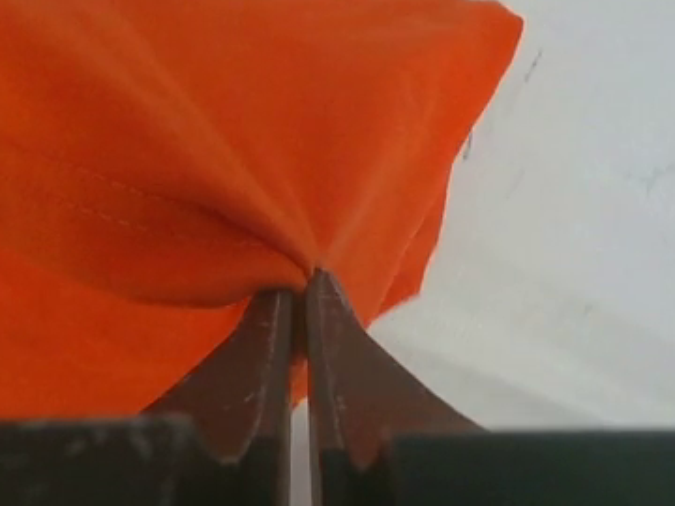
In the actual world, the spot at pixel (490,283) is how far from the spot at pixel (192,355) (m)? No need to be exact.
0.13
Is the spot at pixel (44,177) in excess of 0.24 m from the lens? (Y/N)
N
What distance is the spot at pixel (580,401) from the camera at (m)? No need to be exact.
0.36
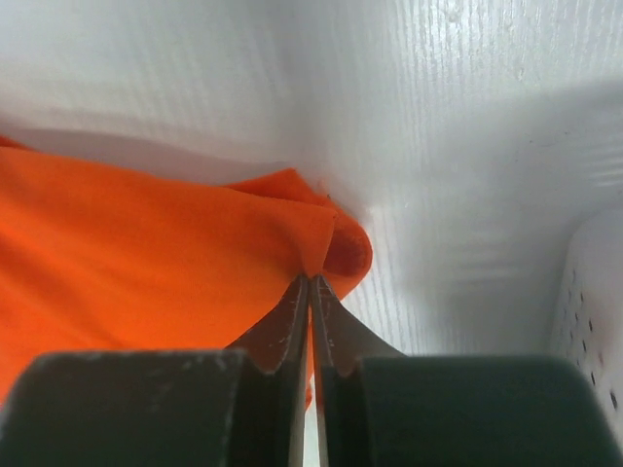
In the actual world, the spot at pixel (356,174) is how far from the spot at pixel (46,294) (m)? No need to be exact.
0.16
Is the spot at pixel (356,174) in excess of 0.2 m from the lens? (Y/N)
N
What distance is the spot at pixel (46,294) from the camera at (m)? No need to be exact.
0.18
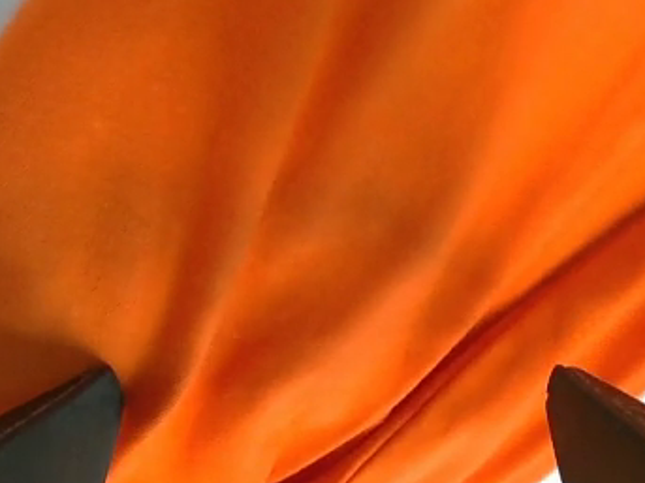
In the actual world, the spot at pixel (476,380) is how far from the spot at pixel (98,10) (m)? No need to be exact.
0.12
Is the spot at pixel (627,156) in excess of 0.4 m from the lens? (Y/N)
N
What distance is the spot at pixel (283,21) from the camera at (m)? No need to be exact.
0.12
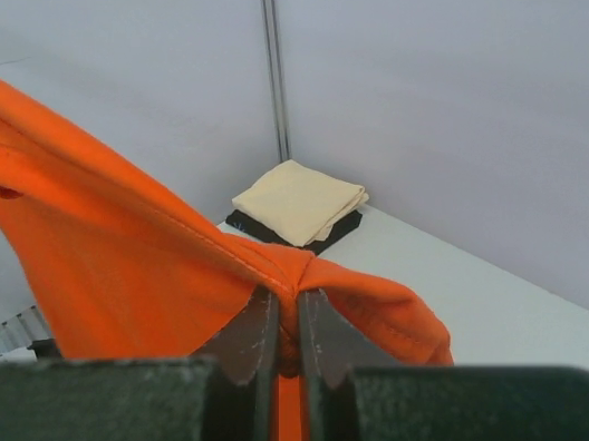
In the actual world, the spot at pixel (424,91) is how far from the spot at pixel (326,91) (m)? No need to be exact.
0.28
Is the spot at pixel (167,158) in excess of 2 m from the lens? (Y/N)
N
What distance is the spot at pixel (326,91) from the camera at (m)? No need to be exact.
1.06
